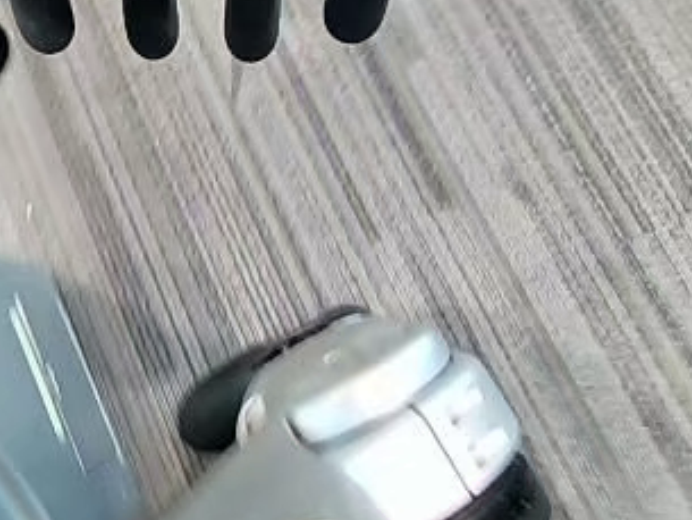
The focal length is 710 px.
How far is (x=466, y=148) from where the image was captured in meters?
0.68

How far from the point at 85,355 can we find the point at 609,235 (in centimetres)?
47.0

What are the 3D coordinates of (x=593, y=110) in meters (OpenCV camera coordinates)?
(0.215, -0.136, 0.696)

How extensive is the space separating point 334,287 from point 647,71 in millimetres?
342

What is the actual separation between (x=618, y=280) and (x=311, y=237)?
26.0 cm

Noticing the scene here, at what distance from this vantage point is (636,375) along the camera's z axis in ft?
2.19

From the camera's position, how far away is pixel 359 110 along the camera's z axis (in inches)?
26.38

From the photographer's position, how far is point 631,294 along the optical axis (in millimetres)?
677

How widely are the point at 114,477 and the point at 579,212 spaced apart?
45.2cm

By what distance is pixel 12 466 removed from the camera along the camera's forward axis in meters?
0.36

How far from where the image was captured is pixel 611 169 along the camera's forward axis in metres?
0.69

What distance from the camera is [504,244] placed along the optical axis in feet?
2.20

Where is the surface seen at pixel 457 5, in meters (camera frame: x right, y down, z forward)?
(0.101, -0.238, 0.694)

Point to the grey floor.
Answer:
[686,91]

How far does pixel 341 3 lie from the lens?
0.18 m
